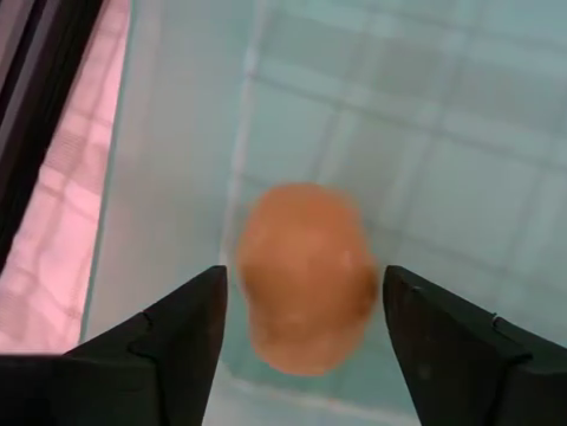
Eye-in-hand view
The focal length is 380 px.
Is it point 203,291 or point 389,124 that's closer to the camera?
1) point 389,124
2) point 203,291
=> 2
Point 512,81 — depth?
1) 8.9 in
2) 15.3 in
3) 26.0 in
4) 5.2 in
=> 4
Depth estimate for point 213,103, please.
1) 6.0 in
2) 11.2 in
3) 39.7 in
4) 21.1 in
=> 1
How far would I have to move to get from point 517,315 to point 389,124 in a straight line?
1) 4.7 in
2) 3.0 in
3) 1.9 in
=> 2
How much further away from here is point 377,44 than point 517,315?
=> 0.8 in
